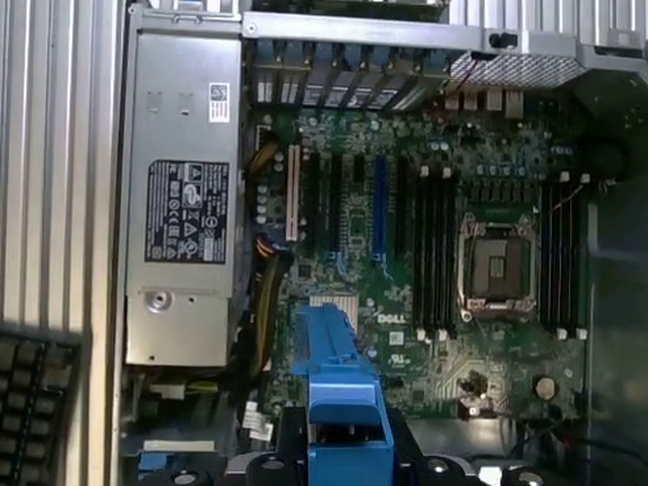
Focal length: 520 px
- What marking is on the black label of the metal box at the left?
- It has pale printed text and safety symbols.
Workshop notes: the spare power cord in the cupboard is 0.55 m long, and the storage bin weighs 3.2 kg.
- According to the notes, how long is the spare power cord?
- The spare power cord is 0.55 m long.
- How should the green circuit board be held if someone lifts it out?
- By its edges, avoiding static
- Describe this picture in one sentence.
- A blue gripper reaches over the inside of an opened computer, with a green circuit board and a metal power supply in view.
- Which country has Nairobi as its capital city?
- Nairobi is the capital of Kenya.
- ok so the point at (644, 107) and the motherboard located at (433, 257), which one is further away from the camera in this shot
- The motherboard located at (433, 257).
